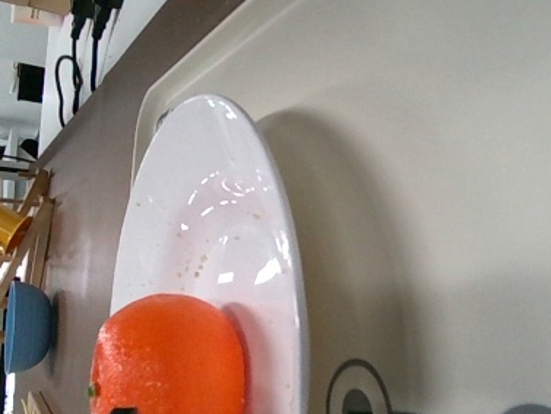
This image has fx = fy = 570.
Between the spot at pixel (x=265, y=72) and the spot at pixel (x=78, y=284), the nearer to the camera turns out to be the spot at pixel (x=265, y=72).
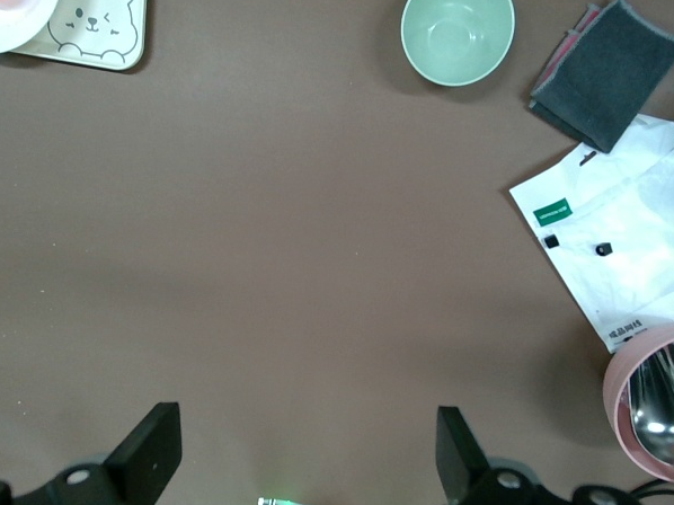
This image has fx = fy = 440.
Between the spot at pixel (x=354, y=434) and the spot at pixel (x=649, y=159), the nearer to the camera turns out to be the spot at pixel (x=649, y=159).
